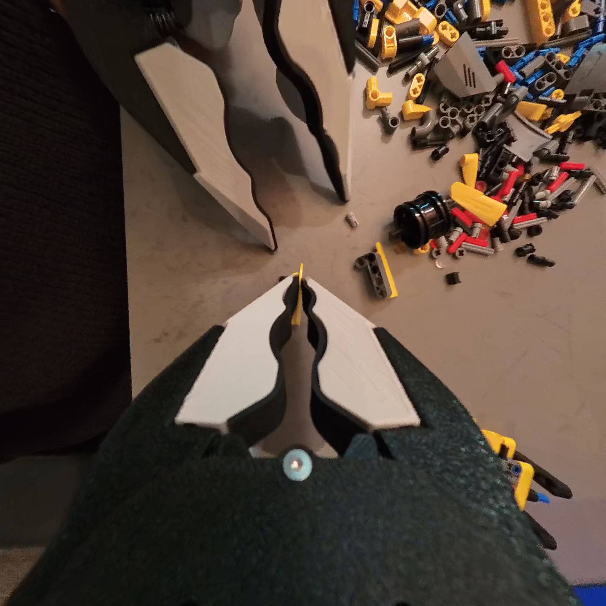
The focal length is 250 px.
What is the distance between the camera and the point at column 382, row 365 (cm)?
8.0
Now determine: the point at column 50, row 20 or the point at column 591, row 480, which is farther from the camera?
point at column 591, row 480
Checking: how far is the point at column 451, row 92 from the point at column 81, row 336 (cm)?
29.3
What's the depth to the point at column 81, row 336 (cm)?
16.9
What distance is the point at column 424, row 160 from the camera at (cm)?
17.7
What distance is the point at column 1, row 367 from the camera at (cm)?
14.9
please estimate depth for the point at column 451, row 92
Use cm.
16.8
